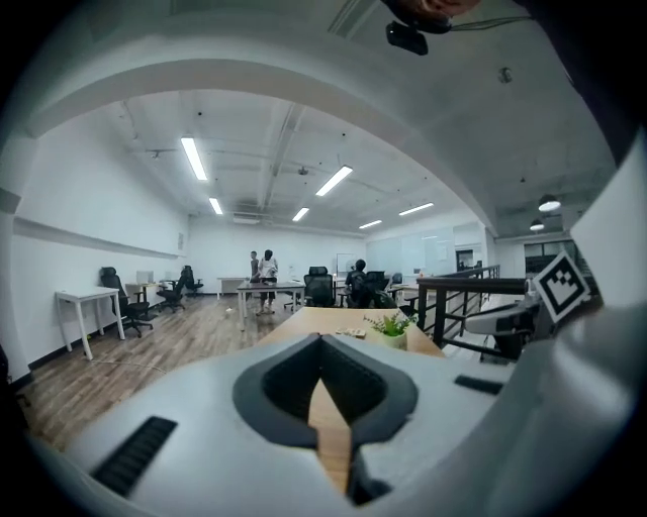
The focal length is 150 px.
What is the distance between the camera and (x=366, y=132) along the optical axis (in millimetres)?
2371

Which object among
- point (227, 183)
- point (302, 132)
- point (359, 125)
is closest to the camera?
point (359, 125)

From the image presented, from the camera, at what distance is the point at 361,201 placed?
5.255 m

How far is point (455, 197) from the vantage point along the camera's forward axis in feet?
13.745

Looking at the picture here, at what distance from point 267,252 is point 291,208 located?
2.897m

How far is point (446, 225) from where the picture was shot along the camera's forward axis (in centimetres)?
447.1

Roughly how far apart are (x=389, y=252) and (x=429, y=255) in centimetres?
142.6

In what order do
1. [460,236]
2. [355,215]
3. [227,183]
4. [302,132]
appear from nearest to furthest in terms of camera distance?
1. [302,132]
2. [227,183]
3. [460,236]
4. [355,215]

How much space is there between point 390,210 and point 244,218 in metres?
5.474

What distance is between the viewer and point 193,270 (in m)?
4.363

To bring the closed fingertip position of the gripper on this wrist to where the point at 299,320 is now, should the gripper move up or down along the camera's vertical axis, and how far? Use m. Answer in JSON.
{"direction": "down", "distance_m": 0.352}

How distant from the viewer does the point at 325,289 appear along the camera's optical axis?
2.539 metres

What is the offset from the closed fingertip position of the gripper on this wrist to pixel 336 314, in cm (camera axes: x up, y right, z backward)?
(-36.1, 8.5, -97.1)

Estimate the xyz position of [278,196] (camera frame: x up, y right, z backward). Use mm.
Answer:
(2063, -1488, -4752)

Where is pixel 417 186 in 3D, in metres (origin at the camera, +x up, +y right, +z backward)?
(2.232, 2.885, -4.031)

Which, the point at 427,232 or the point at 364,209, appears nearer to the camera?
the point at 427,232

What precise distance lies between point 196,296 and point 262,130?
5292 millimetres

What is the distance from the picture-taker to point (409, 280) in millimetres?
5013

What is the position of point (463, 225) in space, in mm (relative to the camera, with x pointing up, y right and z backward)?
(1144, 4878, -4166)

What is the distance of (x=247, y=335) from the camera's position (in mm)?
2185

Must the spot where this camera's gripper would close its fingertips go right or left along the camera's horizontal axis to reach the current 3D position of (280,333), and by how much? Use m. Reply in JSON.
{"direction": "left", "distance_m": 0.230}

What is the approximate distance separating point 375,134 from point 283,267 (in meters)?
5.267

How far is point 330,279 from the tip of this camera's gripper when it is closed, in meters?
2.562

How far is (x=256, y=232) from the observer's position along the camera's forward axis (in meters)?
5.381

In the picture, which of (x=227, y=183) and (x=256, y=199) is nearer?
(x=227, y=183)

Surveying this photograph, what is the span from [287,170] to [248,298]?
4.148 m

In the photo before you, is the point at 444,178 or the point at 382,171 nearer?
the point at 444,178
